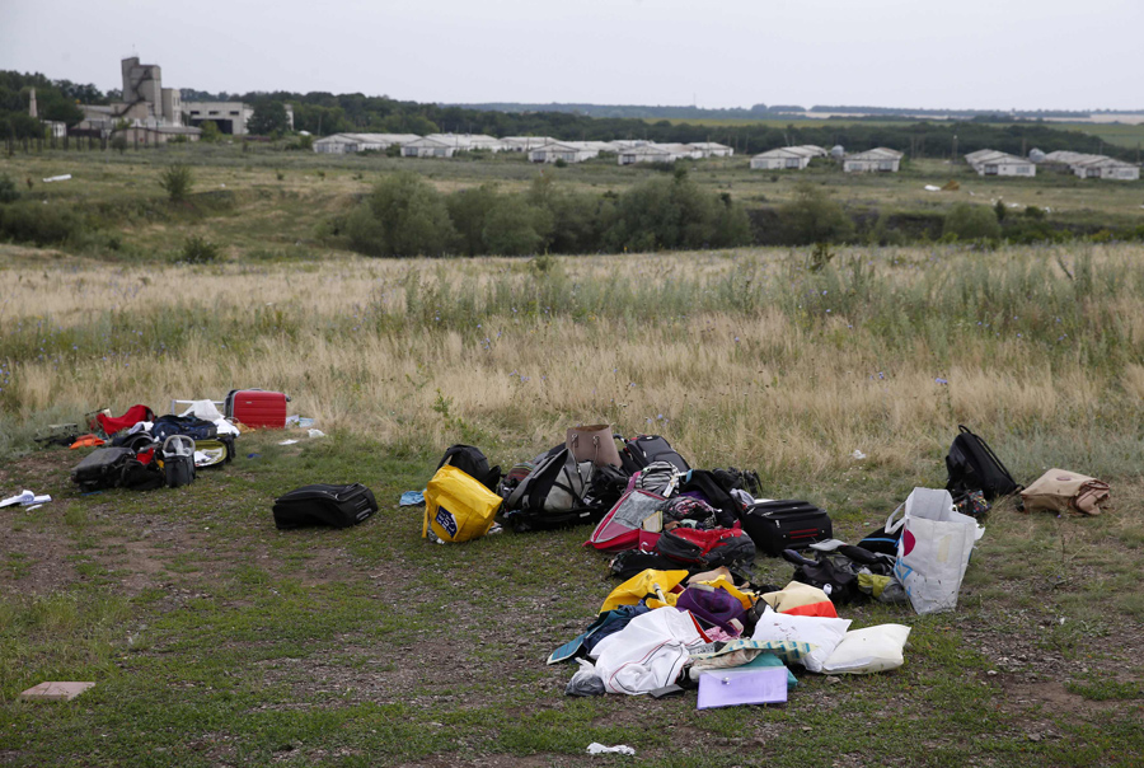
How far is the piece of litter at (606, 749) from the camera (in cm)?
341.0
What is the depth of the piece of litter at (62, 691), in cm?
402.7
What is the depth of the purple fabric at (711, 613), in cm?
448.4
